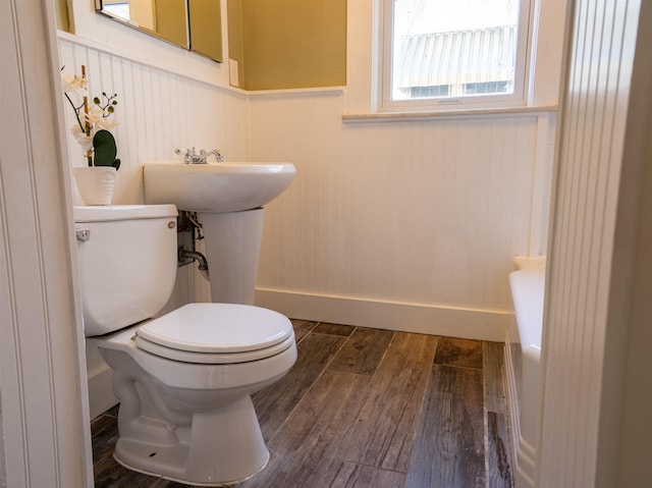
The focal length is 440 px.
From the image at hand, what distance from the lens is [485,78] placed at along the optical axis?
2053 millimetres

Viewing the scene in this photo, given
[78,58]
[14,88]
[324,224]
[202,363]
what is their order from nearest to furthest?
[14,88] < [202,363] < [78,58] < [324,224]

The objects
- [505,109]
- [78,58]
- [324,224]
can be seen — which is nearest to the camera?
[78,58]

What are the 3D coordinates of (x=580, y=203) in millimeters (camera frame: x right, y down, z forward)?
(250, -40, 437)

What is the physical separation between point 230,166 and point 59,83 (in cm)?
87

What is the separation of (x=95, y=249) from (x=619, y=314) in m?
1.15

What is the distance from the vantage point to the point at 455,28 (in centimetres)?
206

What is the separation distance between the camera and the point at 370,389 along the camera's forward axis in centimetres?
166

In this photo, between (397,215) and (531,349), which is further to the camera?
(397,215)

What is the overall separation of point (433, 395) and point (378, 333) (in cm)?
62

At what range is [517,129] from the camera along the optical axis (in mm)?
1938

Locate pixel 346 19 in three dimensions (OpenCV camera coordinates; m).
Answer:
(0.10, -1.06, 2.11)

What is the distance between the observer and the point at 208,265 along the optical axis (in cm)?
170

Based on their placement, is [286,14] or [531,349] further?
[286,14]

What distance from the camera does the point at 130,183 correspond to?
5.08ft

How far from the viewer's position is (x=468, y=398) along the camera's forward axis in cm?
158

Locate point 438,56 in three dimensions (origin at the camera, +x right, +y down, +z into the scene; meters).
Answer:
(0.53, -0.89, 2.10)

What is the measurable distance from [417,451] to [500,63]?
1693 millimetres

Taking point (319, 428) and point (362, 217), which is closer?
point (319, 428)

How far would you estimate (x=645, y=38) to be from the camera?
0.28 meters

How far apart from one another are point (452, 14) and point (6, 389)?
2.19m

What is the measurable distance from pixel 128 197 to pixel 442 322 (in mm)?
1495

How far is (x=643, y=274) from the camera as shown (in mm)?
301
